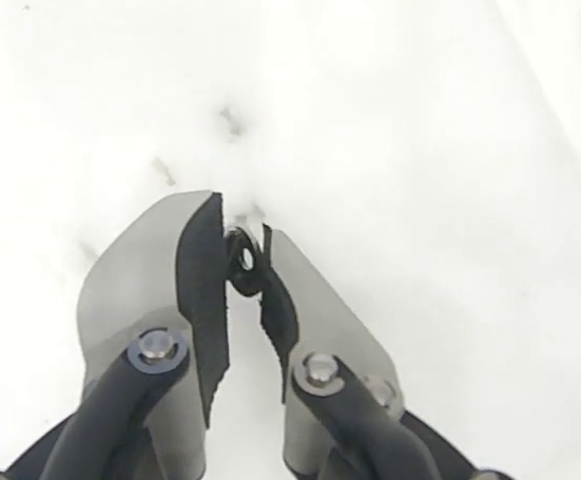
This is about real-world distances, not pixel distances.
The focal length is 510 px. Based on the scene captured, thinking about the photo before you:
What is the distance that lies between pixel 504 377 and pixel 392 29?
0.111 m

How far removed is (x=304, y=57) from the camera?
0.463 feet

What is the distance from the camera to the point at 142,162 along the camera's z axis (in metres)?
0.145

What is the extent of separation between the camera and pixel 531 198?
5.98 inches

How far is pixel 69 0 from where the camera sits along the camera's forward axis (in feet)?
0.444

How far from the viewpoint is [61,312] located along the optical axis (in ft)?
0.497

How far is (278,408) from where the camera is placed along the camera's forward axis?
159mm

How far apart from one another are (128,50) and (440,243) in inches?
4.18

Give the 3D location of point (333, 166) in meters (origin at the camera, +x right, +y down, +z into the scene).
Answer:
(0.012, -0.021, 0.147)

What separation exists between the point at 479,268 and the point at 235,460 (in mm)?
98

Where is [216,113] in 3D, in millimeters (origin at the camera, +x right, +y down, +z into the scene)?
(-21, -36, 143)

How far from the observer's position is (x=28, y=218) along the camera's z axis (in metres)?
0.147

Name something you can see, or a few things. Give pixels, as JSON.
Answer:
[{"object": "small dark key", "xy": [247, 256]}]

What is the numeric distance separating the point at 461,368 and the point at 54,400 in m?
0.131

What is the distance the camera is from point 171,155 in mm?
145
